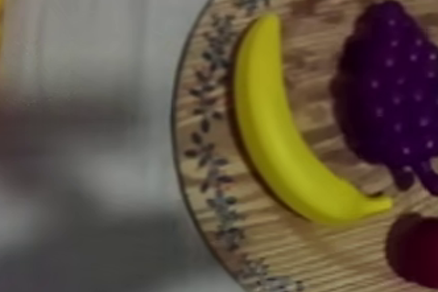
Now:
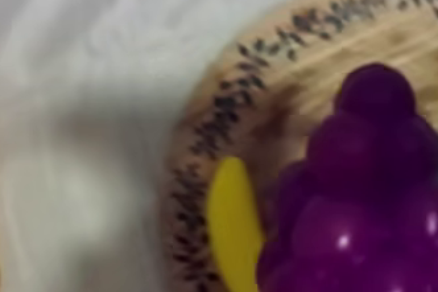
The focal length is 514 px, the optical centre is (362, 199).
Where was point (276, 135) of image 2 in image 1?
[307, 13]
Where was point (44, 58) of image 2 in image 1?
out of view
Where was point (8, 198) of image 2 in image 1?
[35, 7]
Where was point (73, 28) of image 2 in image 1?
out of view
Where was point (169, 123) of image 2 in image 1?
out of view
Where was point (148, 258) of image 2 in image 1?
[159, 88]
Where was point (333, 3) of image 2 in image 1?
out of view
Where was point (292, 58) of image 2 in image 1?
out of view
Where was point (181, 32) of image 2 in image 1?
out of view
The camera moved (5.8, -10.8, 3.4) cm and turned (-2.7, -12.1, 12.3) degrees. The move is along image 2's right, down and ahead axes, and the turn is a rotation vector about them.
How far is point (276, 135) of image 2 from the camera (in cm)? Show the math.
In image 1: (307, 13)
Lens distortion: too large to triangulate
Depth ≈ 31.5 cm
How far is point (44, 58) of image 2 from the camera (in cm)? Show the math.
In image 1: out of view, so can't triangulate
Depth ≈ 30.4 cm
